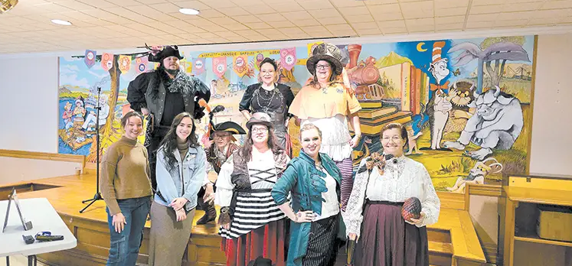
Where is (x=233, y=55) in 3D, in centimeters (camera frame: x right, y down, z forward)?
(-80, -120, 651)

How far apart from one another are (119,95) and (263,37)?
3071 millimetres

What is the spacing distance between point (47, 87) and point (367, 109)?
239 inches

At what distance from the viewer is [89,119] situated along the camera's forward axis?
7.73 meters

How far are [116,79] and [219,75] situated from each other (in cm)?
211

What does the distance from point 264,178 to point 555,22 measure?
3828 millimetres

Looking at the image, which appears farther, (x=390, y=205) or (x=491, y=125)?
(x=491, y=125)

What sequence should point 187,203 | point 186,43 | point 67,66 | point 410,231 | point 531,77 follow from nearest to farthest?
point 410,231
point 187,203
point 531,77
point 186,43
point 67,66

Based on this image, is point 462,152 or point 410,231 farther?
point 462,152

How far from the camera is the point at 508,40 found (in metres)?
5.03

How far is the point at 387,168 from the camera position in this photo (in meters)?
2.60

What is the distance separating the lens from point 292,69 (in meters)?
6.10

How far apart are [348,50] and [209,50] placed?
2.29m

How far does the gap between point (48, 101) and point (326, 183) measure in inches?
279

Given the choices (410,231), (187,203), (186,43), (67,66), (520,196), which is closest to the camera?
(410,231)

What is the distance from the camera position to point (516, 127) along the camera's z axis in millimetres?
5029

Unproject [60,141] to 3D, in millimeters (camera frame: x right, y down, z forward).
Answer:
(-4221, 165, 7929)

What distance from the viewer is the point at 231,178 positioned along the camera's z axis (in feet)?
9.88

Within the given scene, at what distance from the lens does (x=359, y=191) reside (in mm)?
2657

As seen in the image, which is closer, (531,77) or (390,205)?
(390,205)

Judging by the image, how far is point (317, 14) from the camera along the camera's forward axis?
4476 mm

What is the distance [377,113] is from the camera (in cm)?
565

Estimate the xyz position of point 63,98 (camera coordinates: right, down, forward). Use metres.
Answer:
(-4.12, -0.63, 7.86)
